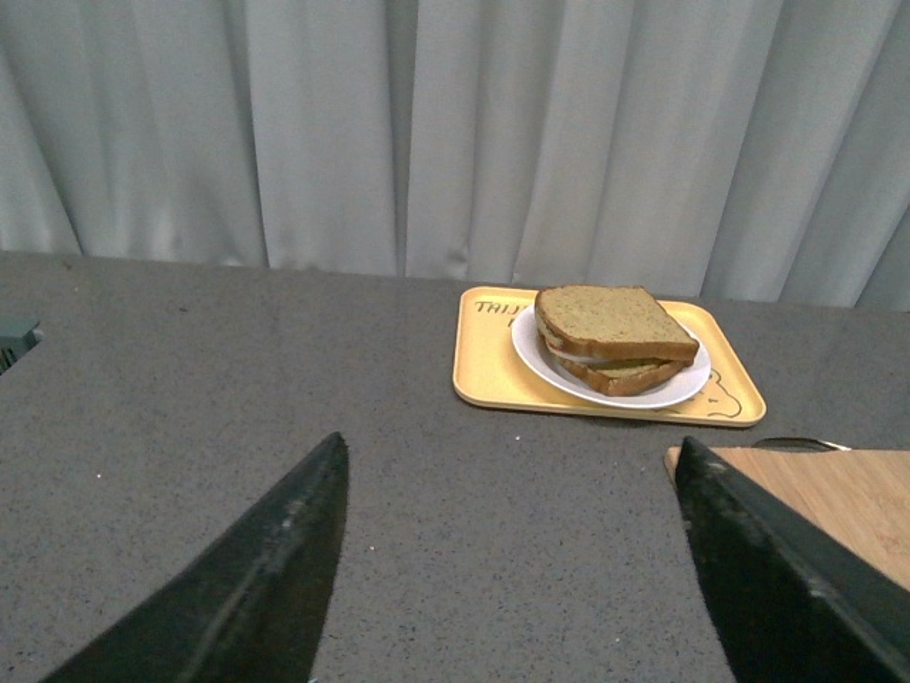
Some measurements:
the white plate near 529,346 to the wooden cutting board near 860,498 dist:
0.313 m.
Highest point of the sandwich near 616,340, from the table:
0.069 m.
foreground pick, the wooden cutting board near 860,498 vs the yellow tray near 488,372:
The wooden cutting board.
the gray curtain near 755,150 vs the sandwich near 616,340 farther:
The gray curtain.
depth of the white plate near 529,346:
0.598 m.
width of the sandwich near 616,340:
0.144 m.
